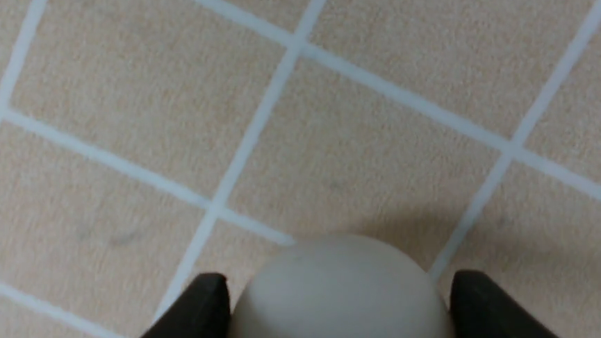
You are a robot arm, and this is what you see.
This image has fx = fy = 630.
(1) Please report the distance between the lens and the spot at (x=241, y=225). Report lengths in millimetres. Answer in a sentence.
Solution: It's roughly 133 millimeters from the lens.
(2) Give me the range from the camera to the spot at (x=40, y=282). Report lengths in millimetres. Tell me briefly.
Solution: Close to 140 millimeters.
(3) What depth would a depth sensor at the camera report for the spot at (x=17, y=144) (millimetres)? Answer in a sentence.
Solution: I'd say 131 millimeters.
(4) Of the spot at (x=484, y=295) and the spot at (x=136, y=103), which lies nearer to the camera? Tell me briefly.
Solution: The spot at (x=484, y=295), by the look of it.
